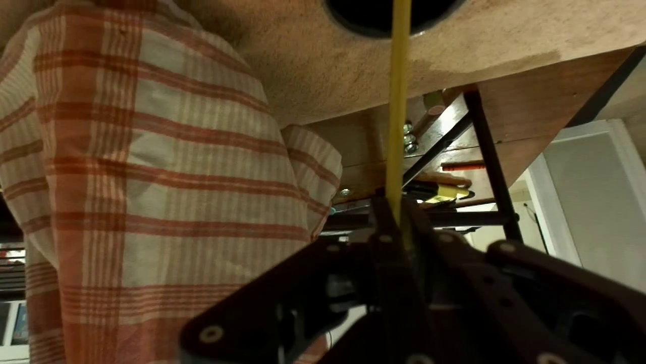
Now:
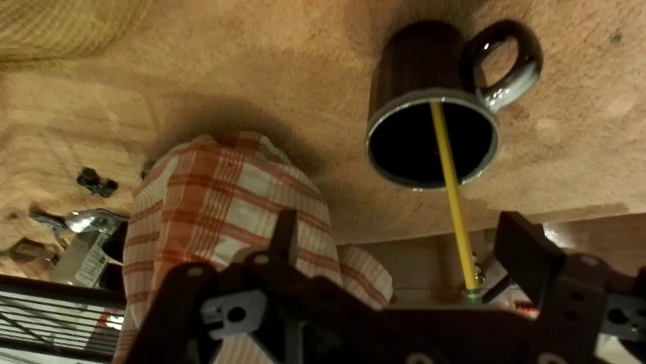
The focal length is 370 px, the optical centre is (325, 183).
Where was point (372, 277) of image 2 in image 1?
[321, 157]
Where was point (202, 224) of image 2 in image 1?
[102, 118]
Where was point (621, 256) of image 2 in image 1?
[540, 107]
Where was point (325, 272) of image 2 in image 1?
[273, 158]
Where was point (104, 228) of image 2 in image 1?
out of view
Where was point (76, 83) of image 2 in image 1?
out of view
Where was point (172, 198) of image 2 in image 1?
[46, 88]
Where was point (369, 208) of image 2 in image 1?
[304, 83]
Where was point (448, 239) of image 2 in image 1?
[381, 108]
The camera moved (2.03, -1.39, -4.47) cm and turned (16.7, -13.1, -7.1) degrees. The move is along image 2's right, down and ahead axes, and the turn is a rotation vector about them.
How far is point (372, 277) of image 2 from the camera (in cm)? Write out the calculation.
Same point in image 1: (321, 157)
Lens distortion: small
With the camera's turn undone = (321, 157) rotated by (-16.7, 13.1, 7.1) degrees = (405, 272)
Shift in x = 405 - 372 = 33 px
Pixels from centre = 405 - 325 = 80 px
Depth = (focal length · move right - pixels from centre · move ahead) / shift = (370 · 2.03 - 80 · (-4.47)) / 33 = (751.1 - (-357.6)) / 33 = 1108.7 / 33 = 33.6 cm
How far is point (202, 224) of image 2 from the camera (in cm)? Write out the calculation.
Same point in image 1: (102, 118)
Lens distortion: small
With the camera's turn undone = (102, 118) rotated by (-16.7, 13.1, 7.1) degrees = (210, 209)
Shift in y = 209 - 224 = -15 px
Pixels from centre = 209 - 183 = 26 px
Depth = (focal length · move down - pixels from centre · move ahead) / shift = (370 · (-1.39) - 26 · (-4.47)) / (-15) = (-514.3 - (-116.22)) / (-15) = -398.08 / (-15) = 26.5 cm
